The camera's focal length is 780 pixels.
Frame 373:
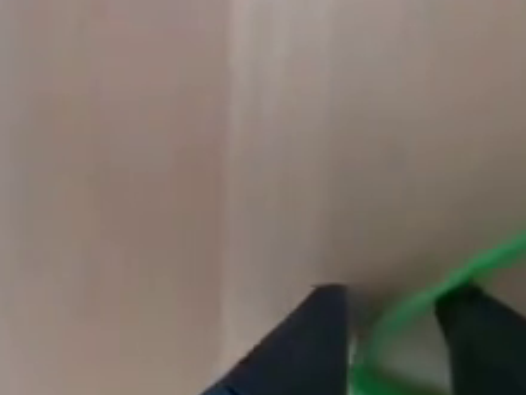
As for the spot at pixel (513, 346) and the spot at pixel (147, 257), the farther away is the spot at pixel (147, 257).
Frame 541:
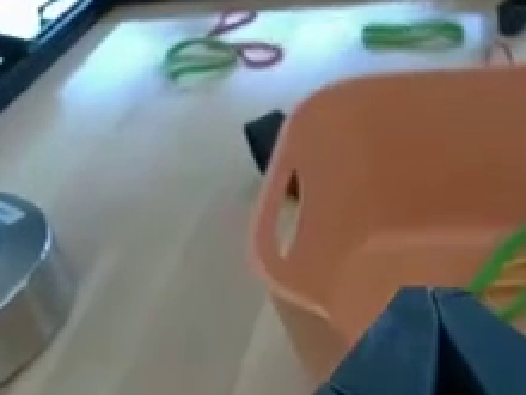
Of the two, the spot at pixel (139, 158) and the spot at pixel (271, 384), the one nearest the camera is the spot at pixel (271, 384).
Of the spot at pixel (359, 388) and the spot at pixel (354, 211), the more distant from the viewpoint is the spot at pixel (354, 211).
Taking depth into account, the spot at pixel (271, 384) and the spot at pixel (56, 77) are 15.0 in apart.
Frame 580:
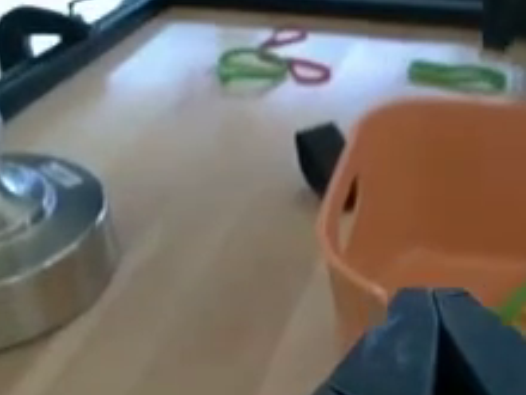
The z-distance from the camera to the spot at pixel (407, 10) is 26.9 in.
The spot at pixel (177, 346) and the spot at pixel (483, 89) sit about 12.9 in from each other.
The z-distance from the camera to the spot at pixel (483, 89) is 21.7 in.
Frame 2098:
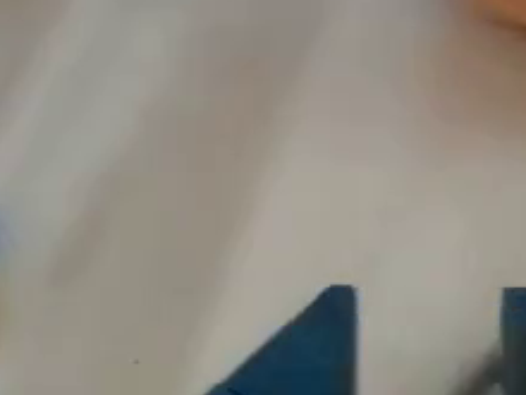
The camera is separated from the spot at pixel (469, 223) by 8.7 in.
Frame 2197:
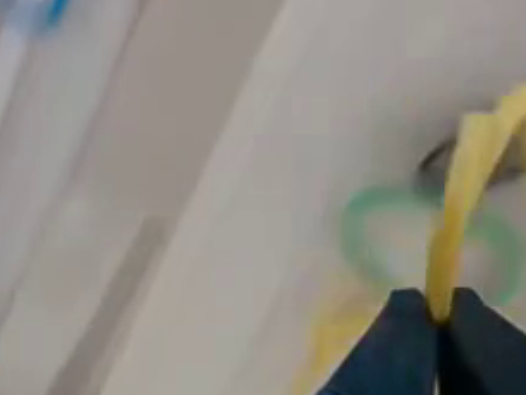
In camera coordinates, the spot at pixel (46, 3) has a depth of 11.8 in.
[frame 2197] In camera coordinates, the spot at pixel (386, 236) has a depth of 11.2 in.
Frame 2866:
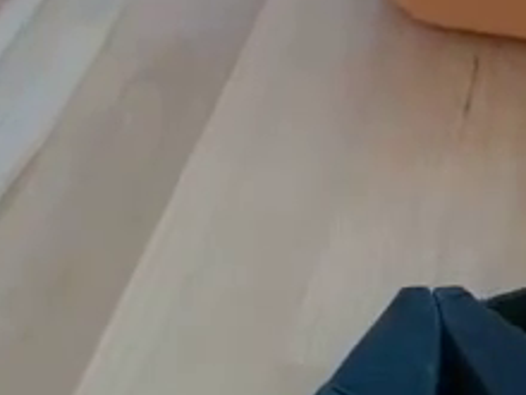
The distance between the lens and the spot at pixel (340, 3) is 9.9 in.
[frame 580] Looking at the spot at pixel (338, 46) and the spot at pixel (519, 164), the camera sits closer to the spot at pixel (519, 164).
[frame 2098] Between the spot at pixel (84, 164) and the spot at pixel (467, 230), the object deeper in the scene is the spot at pixel (84, 164).
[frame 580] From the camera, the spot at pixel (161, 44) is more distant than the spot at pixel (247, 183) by 8.3 in.
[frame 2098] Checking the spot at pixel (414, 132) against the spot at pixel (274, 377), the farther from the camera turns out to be the spot at pixel (414, 132).
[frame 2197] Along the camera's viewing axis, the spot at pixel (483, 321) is 3.6 in out.
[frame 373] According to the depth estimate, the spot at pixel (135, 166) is 4.0 in from the camera.
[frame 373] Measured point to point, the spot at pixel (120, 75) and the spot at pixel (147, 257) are 0.9 in apart.
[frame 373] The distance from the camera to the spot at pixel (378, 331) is 3.9 in.
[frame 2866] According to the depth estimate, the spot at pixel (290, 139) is 8.9 in from the camera.
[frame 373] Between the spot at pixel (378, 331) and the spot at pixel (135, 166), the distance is 1.5 in.
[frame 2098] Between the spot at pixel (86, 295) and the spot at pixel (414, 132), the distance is 4.3 in.
